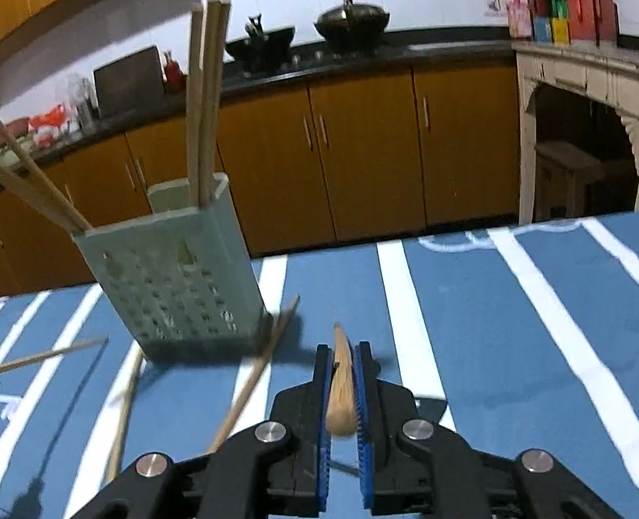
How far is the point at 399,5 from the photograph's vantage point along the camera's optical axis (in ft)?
5.081

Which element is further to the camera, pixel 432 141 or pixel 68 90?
pixel 68 90

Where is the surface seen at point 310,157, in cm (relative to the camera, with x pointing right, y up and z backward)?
(-3.6, 38.4, -142.1)

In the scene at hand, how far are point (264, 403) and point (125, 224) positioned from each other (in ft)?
0.553

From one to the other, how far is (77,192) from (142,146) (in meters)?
0.439

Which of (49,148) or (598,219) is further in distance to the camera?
(49,148)

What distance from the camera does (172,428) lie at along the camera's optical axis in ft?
0.881

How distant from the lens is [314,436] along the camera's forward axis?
0.250 feet

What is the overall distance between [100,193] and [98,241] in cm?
150.4

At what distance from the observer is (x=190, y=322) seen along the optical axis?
0.311 meters

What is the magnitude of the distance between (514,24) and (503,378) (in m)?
1.931

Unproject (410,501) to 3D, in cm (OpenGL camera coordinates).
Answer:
(1.7, -4.6, -6.1)

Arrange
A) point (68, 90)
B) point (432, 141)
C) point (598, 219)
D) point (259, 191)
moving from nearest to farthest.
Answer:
point (598, 219), point (432, 141), point (259, 191), point (68, 90)

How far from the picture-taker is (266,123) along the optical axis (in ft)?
4.440

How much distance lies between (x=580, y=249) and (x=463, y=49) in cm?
120.2

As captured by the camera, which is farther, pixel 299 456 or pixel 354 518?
pixel 354 518

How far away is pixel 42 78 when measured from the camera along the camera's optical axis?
67.56 inches

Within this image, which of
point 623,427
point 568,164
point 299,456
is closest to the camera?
point 299,456

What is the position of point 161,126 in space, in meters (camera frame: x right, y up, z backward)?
(-0.621, 0.516, -1.355)

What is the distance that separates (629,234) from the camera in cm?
35.8

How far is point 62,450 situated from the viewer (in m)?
0.252

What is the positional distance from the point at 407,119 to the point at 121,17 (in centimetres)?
163.3

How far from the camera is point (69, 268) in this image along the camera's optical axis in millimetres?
1733
